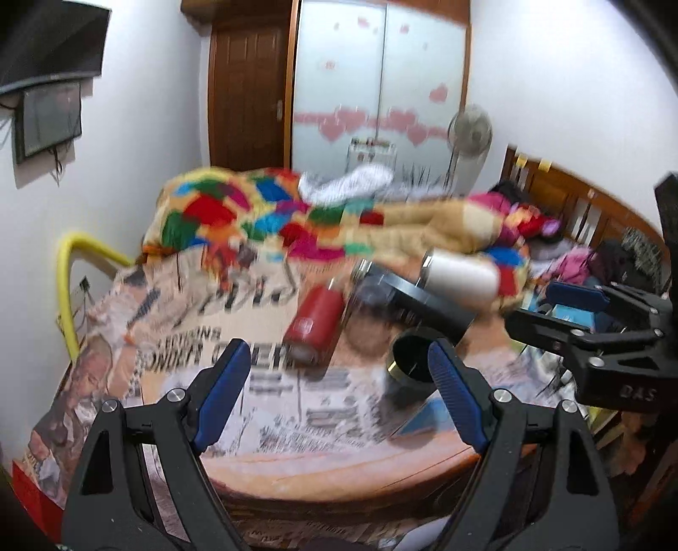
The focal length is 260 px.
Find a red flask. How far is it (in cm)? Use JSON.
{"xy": [312, 332], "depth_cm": 31.7}
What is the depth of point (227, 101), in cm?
210.9
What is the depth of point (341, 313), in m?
0.37
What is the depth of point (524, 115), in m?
1.17
